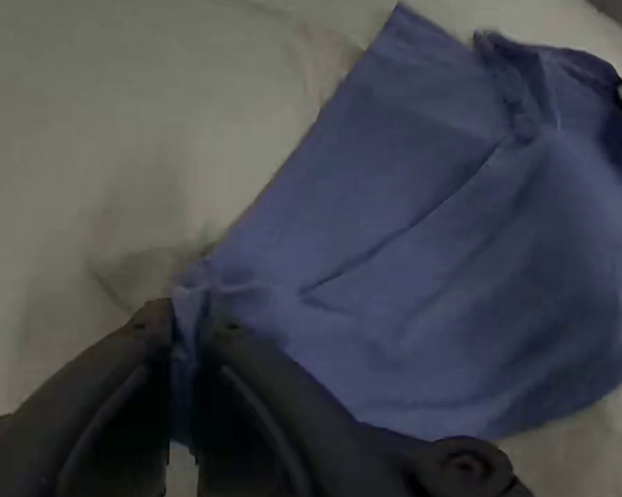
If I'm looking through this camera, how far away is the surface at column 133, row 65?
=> Roughly 237 mm.
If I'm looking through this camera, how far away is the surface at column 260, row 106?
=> Roughly 258 mm.
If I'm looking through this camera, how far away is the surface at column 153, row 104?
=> Roughly 229 mm.
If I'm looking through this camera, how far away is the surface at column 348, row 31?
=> Roughly 343 mm.
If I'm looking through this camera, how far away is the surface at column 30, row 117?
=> Roughly 193 mm.
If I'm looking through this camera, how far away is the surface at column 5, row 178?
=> Roughly 174 mm.
